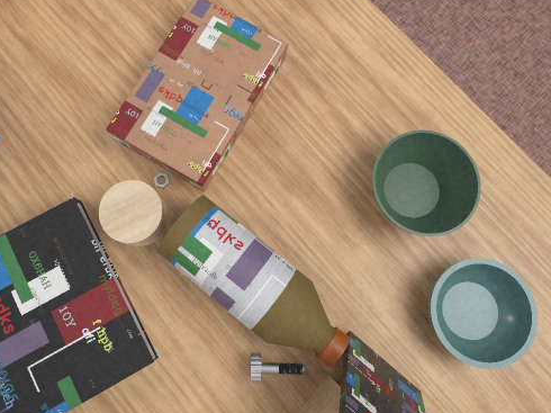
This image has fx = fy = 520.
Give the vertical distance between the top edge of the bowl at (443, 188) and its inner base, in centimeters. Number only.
4

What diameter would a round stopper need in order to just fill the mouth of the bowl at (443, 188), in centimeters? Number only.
9

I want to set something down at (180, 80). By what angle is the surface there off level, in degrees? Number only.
0

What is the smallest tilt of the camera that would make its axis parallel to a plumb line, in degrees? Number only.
9

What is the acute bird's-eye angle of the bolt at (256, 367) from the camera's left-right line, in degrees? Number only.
1

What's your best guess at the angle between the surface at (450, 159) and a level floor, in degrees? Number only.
65

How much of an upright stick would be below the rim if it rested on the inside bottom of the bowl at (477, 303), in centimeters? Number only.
3

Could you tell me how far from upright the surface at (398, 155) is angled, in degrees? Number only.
32

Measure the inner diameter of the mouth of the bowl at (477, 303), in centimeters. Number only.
8

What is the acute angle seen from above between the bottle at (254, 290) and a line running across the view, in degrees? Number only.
38

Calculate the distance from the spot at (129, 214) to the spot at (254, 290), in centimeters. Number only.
13

